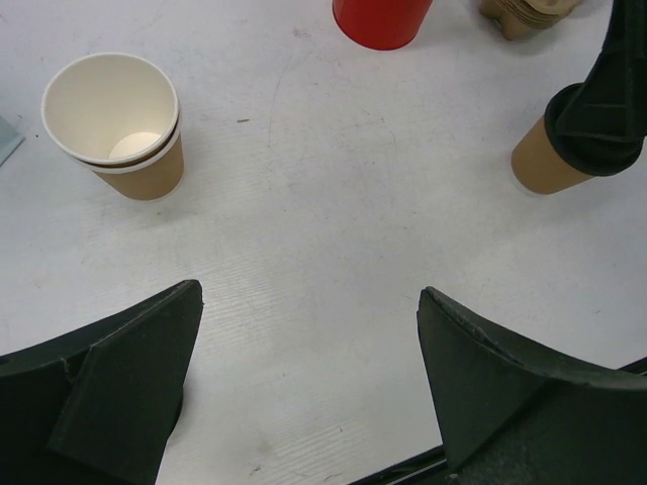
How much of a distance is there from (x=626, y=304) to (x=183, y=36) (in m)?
0.541

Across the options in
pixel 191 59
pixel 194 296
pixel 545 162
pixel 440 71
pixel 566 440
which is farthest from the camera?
pixel 440 71

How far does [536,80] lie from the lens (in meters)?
0.474

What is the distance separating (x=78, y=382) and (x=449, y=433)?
0.306ft

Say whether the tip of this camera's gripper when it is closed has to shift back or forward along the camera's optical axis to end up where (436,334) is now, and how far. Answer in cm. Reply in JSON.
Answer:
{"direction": "back", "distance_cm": 2.6}

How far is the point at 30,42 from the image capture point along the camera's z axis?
0.383 metres

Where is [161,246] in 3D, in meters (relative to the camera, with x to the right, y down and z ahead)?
(-0.142, -0.001, 0.352)

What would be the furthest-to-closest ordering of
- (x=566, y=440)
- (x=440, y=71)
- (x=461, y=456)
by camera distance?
(x=440, y=71) > (x=461, y=456) > (x=566, y=440)

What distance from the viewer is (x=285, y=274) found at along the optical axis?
36.3cm

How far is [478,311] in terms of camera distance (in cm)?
38.2

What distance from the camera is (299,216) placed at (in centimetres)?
38.0

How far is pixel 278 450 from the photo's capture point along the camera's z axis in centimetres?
32.3

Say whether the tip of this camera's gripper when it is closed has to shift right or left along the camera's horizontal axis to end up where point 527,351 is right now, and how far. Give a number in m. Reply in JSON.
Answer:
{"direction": "right", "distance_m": 0.049}

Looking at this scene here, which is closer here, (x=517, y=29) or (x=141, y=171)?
(x=141, y=171)

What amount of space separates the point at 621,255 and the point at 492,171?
16.6 centimetres

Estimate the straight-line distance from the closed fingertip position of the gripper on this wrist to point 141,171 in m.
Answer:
0.197

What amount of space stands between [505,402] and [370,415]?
28.9 cm

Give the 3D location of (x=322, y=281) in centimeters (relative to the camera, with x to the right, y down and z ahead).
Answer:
(0.1, 3.2, 36.7)

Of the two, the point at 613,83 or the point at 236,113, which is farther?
the point at 236,113

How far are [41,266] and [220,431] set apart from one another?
0.204 meters

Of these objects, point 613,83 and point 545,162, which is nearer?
point 613,83

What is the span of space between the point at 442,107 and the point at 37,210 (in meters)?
0.414

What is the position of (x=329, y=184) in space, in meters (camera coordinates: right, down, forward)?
(0.008, -0.062, 0.394)

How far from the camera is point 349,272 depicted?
0.373 m

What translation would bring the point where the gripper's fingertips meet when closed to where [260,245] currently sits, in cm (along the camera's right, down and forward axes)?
(-5.1, -1.9, 21.7)

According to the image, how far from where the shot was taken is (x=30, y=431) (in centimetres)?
6.4

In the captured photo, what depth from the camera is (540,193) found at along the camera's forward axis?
0.427 meters
